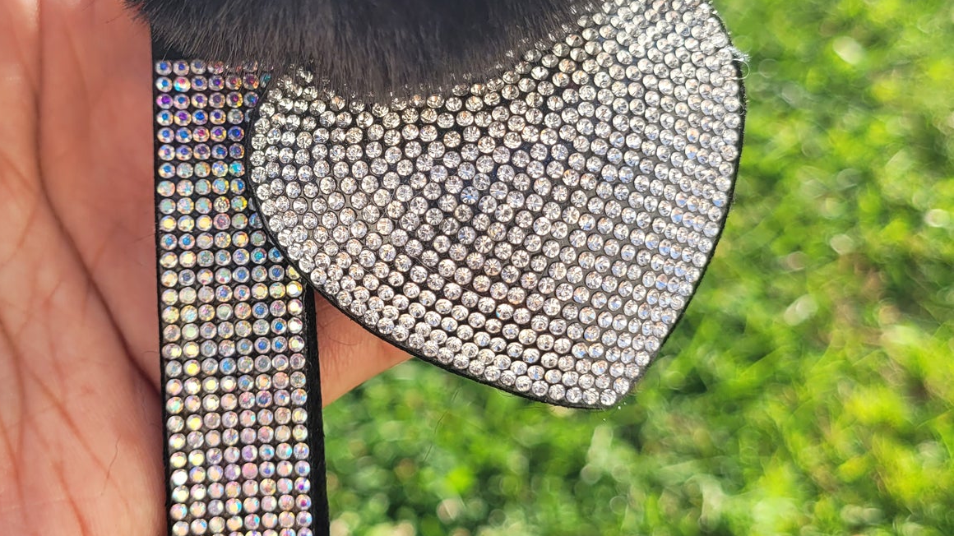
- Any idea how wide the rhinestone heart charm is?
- Around 5.7cm.
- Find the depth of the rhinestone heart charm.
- Around 15.3cm.
